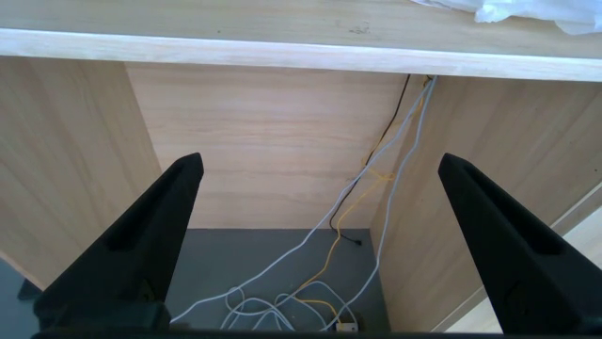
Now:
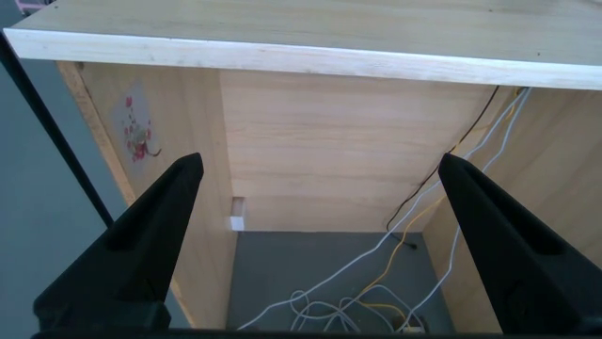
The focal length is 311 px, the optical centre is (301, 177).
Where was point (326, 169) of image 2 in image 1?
[255, 164]
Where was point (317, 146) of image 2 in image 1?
[239, 141]
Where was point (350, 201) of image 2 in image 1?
[288, 196]
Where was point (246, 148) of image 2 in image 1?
[170, 143]
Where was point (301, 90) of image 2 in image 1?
[209, 85]
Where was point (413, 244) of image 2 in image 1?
[358, 240]
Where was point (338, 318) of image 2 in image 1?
[271, 315]
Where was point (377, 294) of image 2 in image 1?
[315, 290]
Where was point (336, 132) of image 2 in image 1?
[254, 127]
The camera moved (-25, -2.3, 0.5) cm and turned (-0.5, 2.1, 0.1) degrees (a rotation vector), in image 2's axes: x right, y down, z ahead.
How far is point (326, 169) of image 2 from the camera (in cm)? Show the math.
Match in image 1: (255, 164)
Lens distortion: small
With the camera's turn undone = (255, 164) rotated by (0.5, -2.1, -0.1) degrees = (243, 161)
Parallax in x = 243 - 326 = -83 px
Pixels from centre = 243 - 301 = -58 px
Depth = (focal length * move right - pixels from centre * move ahead) / parallax = (311 * (-25) - (-58) * 0.5) / (-83) = (-7775 - (-29)) / (-83) = -7746 / (-83) = 93.3 cm
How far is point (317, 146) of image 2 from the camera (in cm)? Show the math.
Match in image 1: (239, 141)
Lens distortion: small
With the camera's turn undone = (239, 141) rotated by (0.5, -2.1, -0.1) degrees = (227, 138)
Parallax in x = 227 - 317 = -90 px
Pixels from centre = 227 - 301 = -74 px
Depth = (focal length * move right - pixels from centre * move ahead) / parallax = (311 * (-25) - (-74) * 0.5) / (-90) = (-7775 - (-37)) / (-90) = -7738 / (-90) = 86.0 cm
